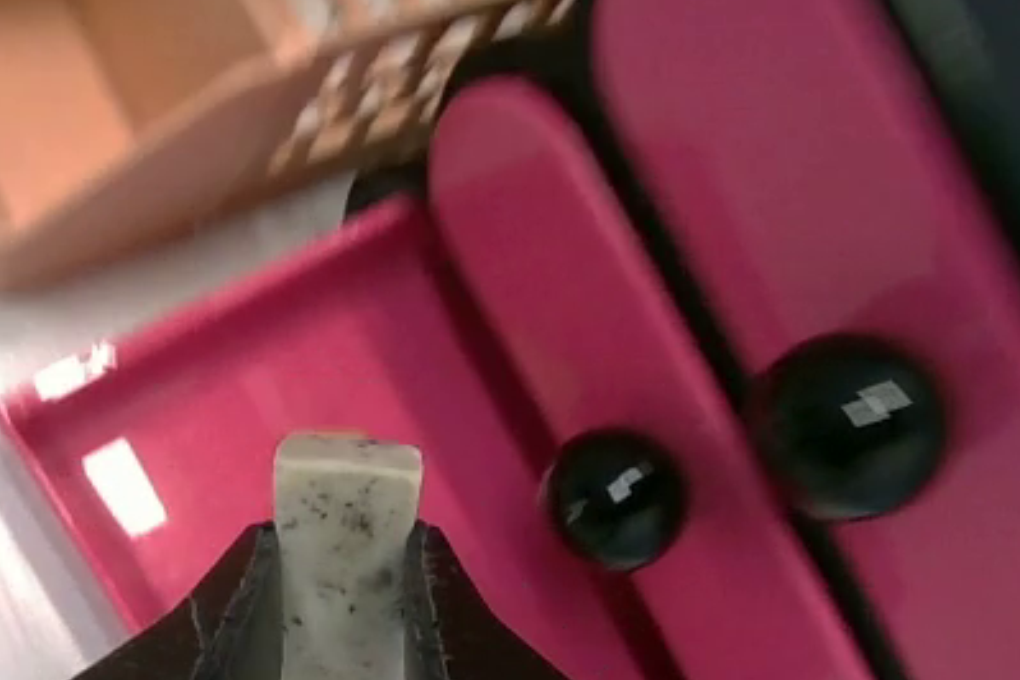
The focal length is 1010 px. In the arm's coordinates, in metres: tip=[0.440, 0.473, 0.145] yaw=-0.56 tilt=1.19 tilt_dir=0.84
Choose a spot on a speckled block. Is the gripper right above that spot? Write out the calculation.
Speckled block: pixel (346, 658)
Where the gripper would land: (342, 543)
Offset right in the image ~ 0.000 m
Offset up in the image ~ -0.017 m
Image right, in the arm's axes = (cos(yaw), sin(yaw)) = (cos(-0.56), sin(-0.56)) = (0.847, -0.531)
Image up, in the arm's axes = (-sin(yaw), cos(yaw)) = (0.531, 0.847)
Move = offset right * image right + offset up * image up = 0.000 * (0.847, -0.531) + (-0.017) * (0.531, 0.847) = (-0.009, -0.014) m
Goal = tip + move = (0.440, 0.473) + (-0.009, -0.014) = (0.431, 0.459) m
Length of the move = sqrt((-0.009)**2 + (-0.014)**2) = 0.017 m
Lined up (within 0.02 m)? 0.017 < 0.02, so yes
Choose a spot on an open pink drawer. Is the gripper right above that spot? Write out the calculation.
Open pink drawer: pixel (218, 387)
Where the gripper would land: (342, 543)
Offset right in the image ~ 0.007 m, after correcting for the viewing angle (in raw pixels, the point is left of the landing spot)
Offset up in the image ~ 0.059 m
Image right, in the arm's axes = (cos(yaw), sin(yaw)) = (cos(-0.56), sin(-0.56)) = (0.847, -0.531)
Image up, in the arm's axes = (-sin(yaw), cos(yaw)) = (0.531, 0.847)
Move = offset right * image right + offset up * image up = 0.007 * (0.847, -0.531) + 0.059 * (0.531, 0.847) = (0.037, 0.046) m
Goal = tip + move = (0.440, 0.473) + (0.037, 0.046) = (0.477, 0.519) m
Length of the move = sqrt(0.037**2 + 0.046**2) = 0.059 m
Lined up (within 0.02 m)? 0.059 >= 0.02, so no
